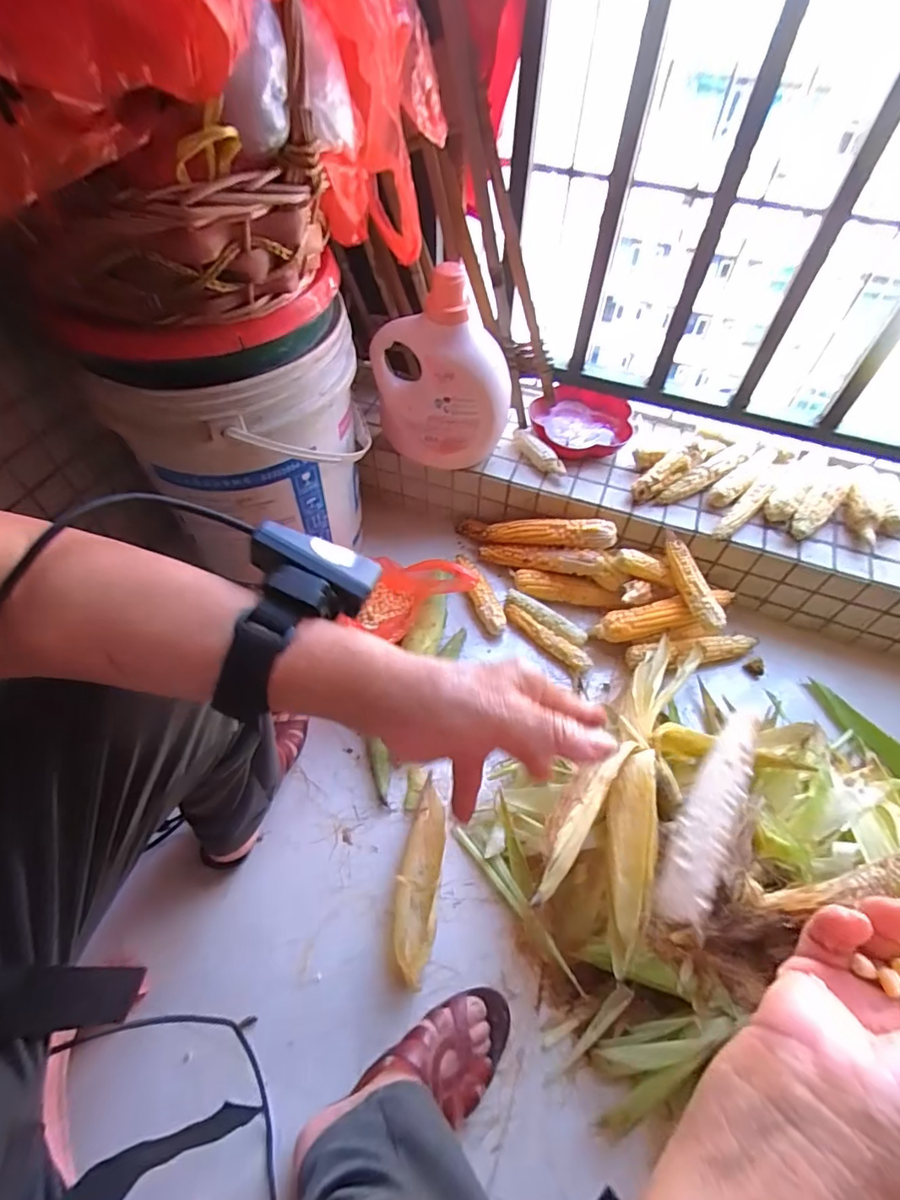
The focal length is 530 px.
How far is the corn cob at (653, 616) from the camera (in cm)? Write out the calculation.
Opposite edges: (590, 634), (733, 599)
True size ≈ 22.6 cm
Apparent size = √((733 − 590)² + (634 − 599)²) = 147 px
Depth = focal length × true size ÷ apparent size = 530 × 22.6 ÷ 147 = 81.5 cm
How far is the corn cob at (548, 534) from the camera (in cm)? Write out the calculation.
Opposite edges: (460, 527), (618, 535)
True size ≈ 26.4 cm
Apparent size = √((618 − 460)² + (535 − 527)²) = 158 px
Depth = focal length × true size ÷ apparent size = 530 × 26.4 ÷ 158 = 88.6 cm
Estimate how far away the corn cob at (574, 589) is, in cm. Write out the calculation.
Opposite edges: (512, 581), (621, 600)
True size ≈ 18.2 cm
Apparent size = √((621 − 512)² + (600 − 581)²) = 111 px
Depth = focal length × true size ÷ apparent size = 530 × 18.2 ÷ 111 = 86.9 cm
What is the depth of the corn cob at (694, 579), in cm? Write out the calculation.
Opposite edges: (665, 538), (721, 631)
True size ≈ 16.2 cm
Apparent size = √((721 − 665)² + (631 − 538)²) = 109 px
Depth = focal length × true size ÷ apparent size = 530 × 16.2 ÷ 109 = 78.8 cm
